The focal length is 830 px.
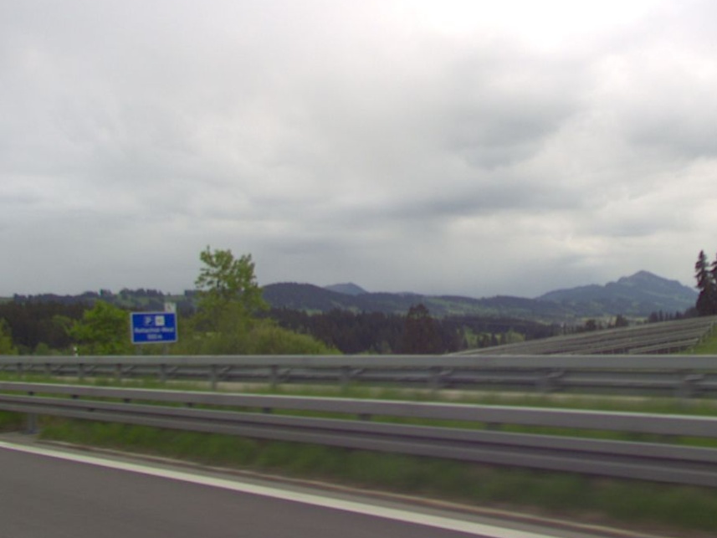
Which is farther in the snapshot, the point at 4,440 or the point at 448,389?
the point at 4,440

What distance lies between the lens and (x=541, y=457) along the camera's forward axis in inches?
295

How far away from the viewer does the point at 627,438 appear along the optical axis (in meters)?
7.54

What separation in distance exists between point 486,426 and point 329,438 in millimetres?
1876

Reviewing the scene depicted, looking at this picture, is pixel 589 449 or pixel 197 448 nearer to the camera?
pixel 589 449

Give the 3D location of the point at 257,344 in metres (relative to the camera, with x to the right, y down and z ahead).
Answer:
(-7.00, 5.19, 59.75)

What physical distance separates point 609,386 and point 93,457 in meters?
7.65

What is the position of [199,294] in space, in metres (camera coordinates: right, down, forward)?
(-12.93, 2.22, 71.26)

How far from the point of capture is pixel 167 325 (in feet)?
195

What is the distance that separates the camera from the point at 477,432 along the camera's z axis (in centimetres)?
809

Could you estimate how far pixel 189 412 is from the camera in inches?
478

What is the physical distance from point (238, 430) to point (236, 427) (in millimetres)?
183

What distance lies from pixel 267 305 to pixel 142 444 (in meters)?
57.2

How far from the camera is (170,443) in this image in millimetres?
12009

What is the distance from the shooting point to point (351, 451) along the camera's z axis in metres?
9.69

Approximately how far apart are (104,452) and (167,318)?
47527 mm

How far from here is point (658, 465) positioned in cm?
662

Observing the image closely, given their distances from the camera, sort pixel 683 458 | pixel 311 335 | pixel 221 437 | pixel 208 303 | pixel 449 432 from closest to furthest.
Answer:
pixel 683 458 < pixel 449 432 < pixel 221 437 < pixel 311 335 < pixel 208 303

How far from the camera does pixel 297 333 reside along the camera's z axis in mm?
58802

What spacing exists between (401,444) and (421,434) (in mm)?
339

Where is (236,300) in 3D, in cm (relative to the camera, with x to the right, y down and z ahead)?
(-999, 266, 7137)

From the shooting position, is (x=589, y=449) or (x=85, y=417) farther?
(x=85, y=417)

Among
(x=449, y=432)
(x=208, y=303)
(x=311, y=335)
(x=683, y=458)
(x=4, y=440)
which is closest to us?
(x=683, y=458)
